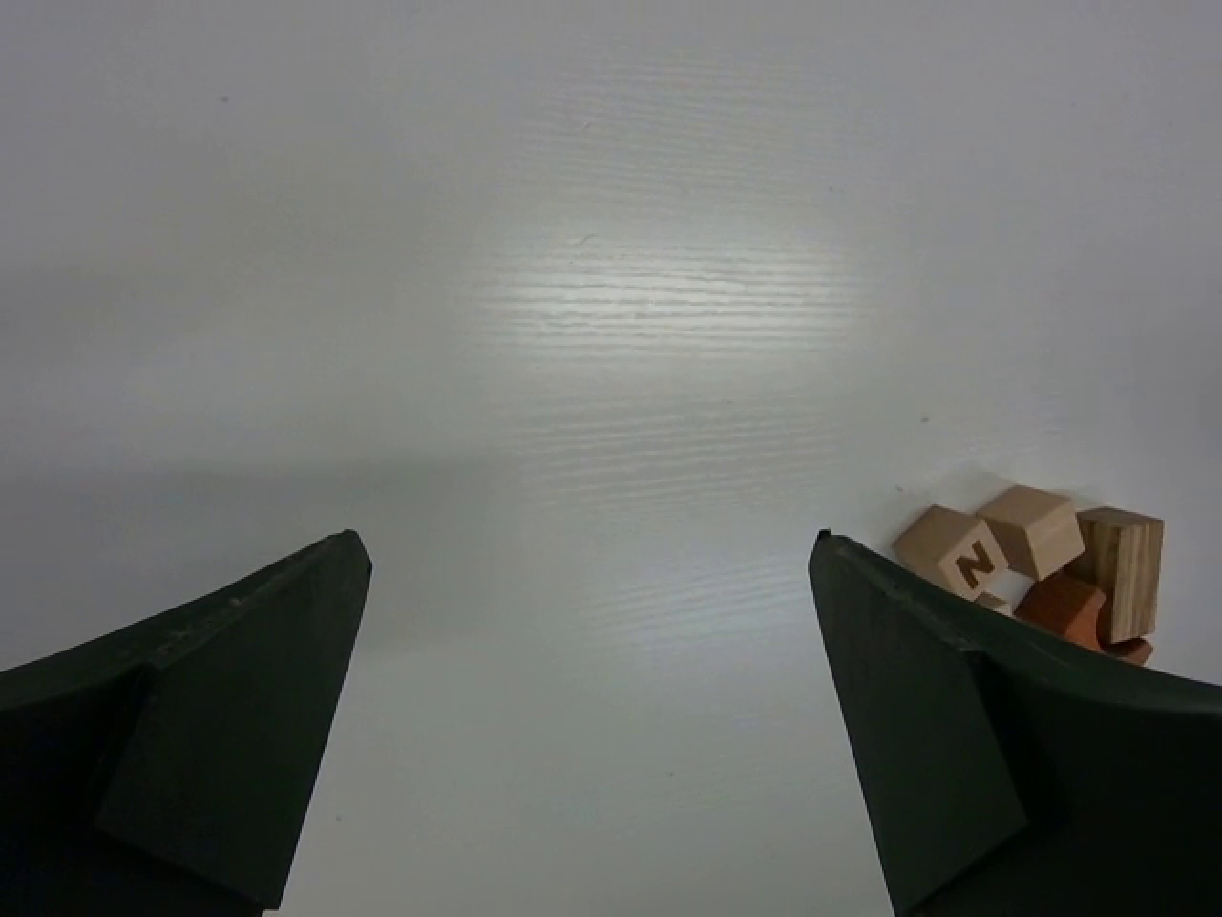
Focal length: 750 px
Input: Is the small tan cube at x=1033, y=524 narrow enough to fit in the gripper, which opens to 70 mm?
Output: yes
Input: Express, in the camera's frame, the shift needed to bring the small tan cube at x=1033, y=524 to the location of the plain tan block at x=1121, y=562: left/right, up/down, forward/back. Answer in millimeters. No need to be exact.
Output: 56 mm to the right, 20 mm down, 23 mm forward
